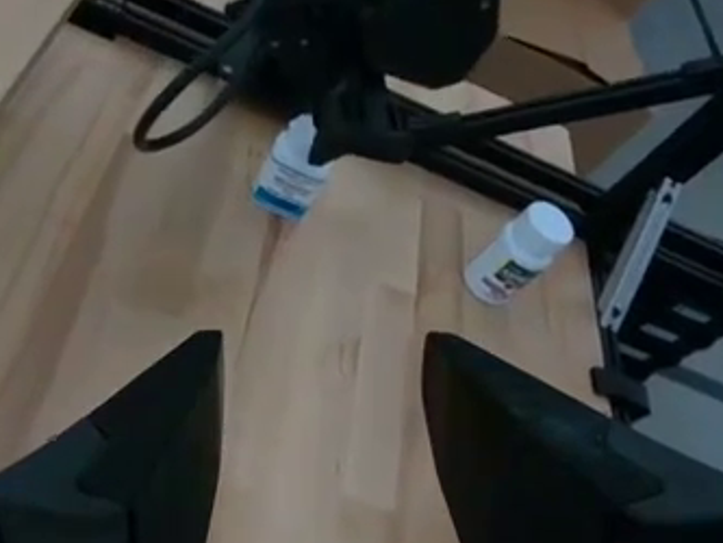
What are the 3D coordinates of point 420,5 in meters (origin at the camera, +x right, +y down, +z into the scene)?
(0.028, -0.130, 0.344)

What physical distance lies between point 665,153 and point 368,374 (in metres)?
0.373

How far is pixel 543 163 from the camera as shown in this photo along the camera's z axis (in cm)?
79.6

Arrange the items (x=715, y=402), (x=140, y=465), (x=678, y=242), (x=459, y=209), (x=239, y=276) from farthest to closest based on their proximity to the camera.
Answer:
(x=715, y=402) → (x=678, y=242) → (x=459, y=209) → (x=239, y=276) → (x=140, y=465)

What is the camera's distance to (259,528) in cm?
43.8

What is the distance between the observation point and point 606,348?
2.291ft

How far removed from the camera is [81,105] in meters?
0.558

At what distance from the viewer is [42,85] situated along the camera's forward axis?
54.9 cm

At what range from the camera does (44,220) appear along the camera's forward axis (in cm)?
48.1

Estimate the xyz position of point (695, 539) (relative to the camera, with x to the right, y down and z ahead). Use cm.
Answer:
(2.4, 2.0, 5.6)

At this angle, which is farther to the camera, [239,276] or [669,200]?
[669,200]

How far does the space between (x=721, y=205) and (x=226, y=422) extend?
2749 millimetres

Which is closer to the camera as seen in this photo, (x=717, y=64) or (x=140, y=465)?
(x=140, y=465)

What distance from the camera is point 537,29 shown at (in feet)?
7.437

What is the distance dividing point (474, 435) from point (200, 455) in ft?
0.111

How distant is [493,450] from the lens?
0.280ft

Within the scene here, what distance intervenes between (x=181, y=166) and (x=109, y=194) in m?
0.073

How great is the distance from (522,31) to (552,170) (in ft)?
5.175

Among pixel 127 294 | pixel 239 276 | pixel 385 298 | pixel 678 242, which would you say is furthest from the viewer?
pixel 678 242

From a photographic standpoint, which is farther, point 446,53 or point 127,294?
point 127,294

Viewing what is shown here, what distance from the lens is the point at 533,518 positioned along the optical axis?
7.8 cm

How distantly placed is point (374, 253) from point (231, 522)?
272 millimetres

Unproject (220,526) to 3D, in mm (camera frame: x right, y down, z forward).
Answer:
(-87, 156, 427)
